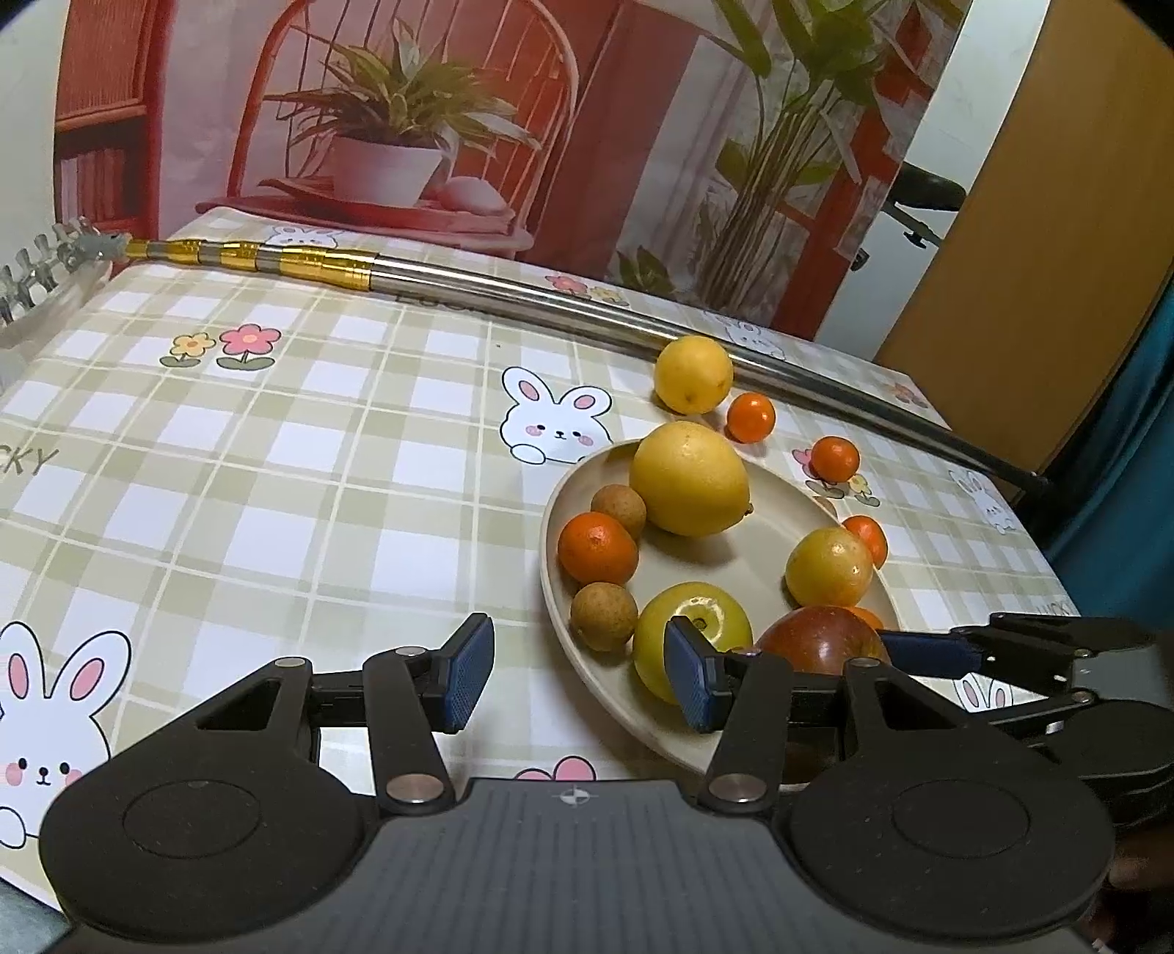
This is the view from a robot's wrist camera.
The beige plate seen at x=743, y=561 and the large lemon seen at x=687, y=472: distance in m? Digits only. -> 0.069
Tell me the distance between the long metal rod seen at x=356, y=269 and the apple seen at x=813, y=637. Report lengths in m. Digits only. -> 0.379
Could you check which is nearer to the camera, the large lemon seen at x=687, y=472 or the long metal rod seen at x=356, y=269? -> large lemon
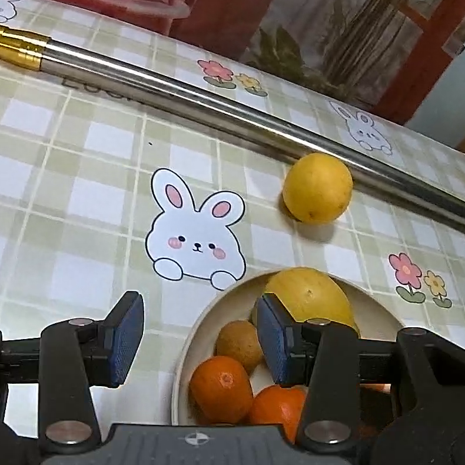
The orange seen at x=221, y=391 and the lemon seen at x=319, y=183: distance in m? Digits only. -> 0.182
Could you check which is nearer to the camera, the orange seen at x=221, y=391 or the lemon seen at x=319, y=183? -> orange
